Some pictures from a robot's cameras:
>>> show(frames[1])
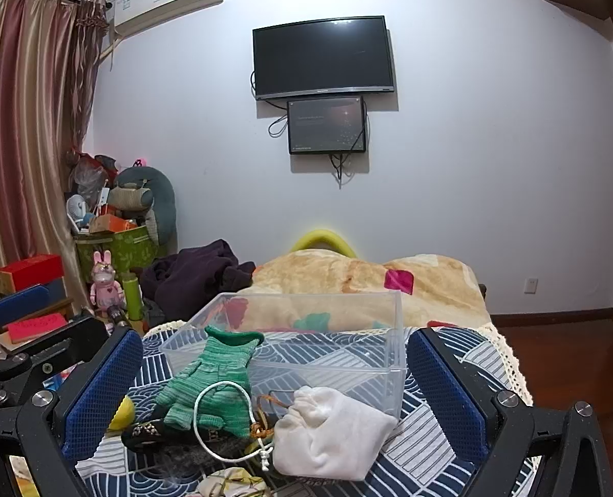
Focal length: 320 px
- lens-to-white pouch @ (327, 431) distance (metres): 0.20
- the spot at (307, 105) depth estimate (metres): 1.51
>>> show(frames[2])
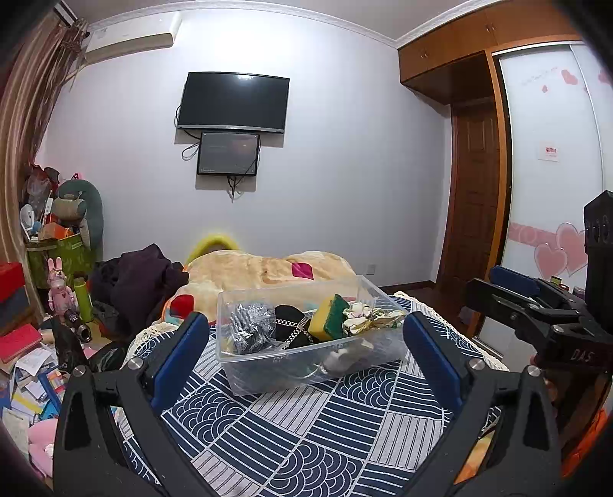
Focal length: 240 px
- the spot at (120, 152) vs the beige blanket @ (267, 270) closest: beige blanket @ (267, 270)
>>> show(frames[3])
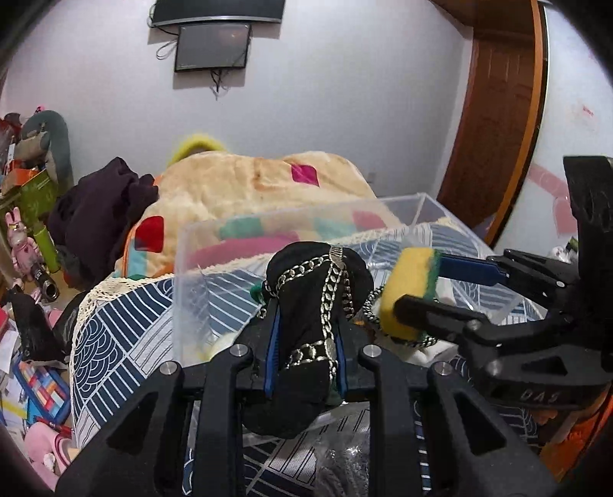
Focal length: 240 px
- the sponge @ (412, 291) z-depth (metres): 0.13
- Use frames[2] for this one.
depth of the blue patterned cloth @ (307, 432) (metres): 0.20
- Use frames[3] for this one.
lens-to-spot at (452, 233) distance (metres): 0.21
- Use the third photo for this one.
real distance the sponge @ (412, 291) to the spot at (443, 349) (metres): 0.06
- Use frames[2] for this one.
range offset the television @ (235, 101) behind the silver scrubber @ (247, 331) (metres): 1.06
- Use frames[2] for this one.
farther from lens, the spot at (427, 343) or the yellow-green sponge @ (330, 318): yellow-green sponge @ (330, 318)
